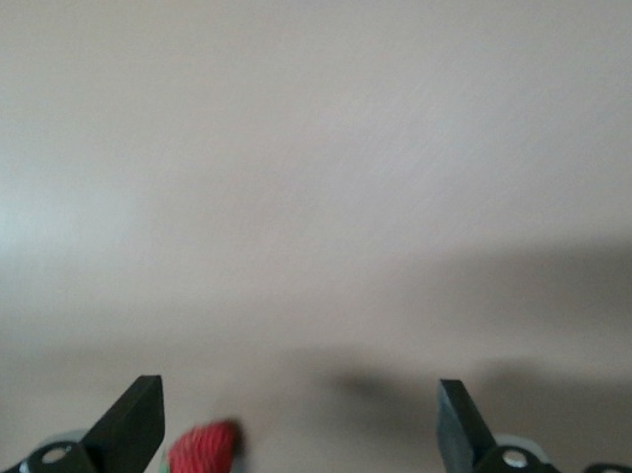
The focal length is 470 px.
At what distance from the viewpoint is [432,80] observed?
183 mm

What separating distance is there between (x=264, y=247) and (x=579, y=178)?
13.5 cm

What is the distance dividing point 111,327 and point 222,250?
0.089 metres

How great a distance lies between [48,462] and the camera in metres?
0.106

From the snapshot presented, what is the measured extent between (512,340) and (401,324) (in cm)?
4.4

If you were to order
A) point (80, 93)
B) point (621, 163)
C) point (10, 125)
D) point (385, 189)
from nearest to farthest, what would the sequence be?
point (621, 163) → point (385, 189) → point (80, 93) → point (10, 125)

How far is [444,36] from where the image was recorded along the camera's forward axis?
17.9cm

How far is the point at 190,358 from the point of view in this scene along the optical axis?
24.4 cm

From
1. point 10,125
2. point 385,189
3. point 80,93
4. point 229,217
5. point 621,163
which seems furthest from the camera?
point 10,125

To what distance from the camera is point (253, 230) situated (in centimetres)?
22.3

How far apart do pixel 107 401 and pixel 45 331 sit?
6.1 centimetres

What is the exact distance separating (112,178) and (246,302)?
0.343 ft

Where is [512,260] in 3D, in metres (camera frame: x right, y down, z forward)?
(0.075, 0.009, 0.176)

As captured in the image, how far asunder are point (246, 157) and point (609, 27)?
156 millimetres

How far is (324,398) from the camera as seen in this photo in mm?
214

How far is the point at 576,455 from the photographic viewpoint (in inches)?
6.79

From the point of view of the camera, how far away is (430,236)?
188 millimetres

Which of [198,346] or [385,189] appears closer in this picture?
[385,189]

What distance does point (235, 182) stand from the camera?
0.738ft

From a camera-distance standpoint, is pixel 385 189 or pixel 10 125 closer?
pixel 385 189

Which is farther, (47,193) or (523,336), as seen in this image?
(47,193)

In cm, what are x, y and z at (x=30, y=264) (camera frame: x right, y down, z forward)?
(-17.3, 1.7, 29.0)

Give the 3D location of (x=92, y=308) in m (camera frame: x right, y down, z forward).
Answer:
(-0.127, 0.041, 0.271)
